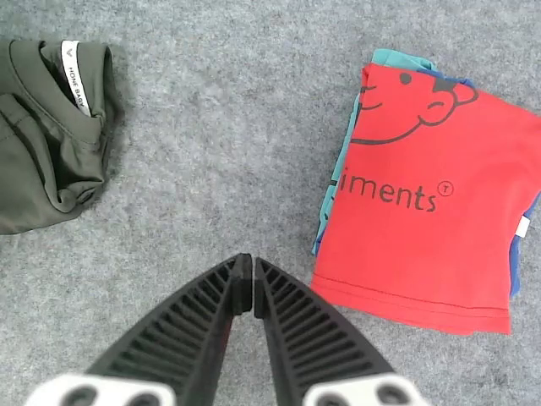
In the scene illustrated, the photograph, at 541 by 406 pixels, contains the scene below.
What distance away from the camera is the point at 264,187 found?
0.302 meters

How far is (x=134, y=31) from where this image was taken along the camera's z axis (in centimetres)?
29.0

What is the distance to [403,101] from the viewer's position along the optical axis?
0.264 metres

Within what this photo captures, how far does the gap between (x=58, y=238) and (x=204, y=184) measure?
0.110 meters

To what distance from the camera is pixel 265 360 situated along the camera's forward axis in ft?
0.973

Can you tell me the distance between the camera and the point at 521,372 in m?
0.336

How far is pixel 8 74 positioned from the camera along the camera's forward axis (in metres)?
0.253

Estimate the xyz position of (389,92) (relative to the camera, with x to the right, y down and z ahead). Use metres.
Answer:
(0.076, -0.076, 0.262)

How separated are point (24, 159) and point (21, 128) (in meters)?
0.021

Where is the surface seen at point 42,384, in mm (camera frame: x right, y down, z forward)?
(-166, 127, 268)

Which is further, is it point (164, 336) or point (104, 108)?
point (104, 108)

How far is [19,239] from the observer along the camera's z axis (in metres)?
0.269

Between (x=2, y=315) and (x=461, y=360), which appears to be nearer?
(x=2, y=315)

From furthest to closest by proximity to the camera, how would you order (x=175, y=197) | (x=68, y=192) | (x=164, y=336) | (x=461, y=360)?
(x=461, y=360)
(x=175, y=197)
(x=68, y=192)
(x=164, y=336)

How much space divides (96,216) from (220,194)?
90 mm

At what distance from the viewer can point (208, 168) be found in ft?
0.968

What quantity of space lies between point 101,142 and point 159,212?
6.3 centimetres

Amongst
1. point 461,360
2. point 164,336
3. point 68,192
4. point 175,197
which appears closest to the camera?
point 164,336

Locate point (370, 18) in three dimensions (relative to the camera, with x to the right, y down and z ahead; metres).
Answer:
(0.078, -0.157, 0.325)

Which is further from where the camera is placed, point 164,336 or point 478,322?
point 478,322

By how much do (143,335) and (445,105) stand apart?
9.85 inches

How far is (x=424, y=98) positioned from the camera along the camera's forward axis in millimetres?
265

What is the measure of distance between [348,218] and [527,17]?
0.902 ft
